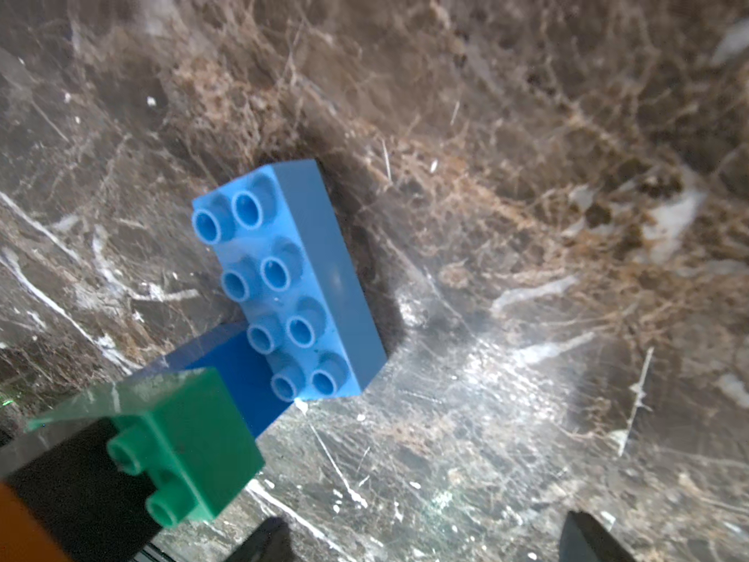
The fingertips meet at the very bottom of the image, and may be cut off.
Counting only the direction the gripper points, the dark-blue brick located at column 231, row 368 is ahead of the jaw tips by 34 mm.
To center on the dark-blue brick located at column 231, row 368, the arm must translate left.
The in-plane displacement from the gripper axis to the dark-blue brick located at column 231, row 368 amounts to 63 mm left and 25 mm up.
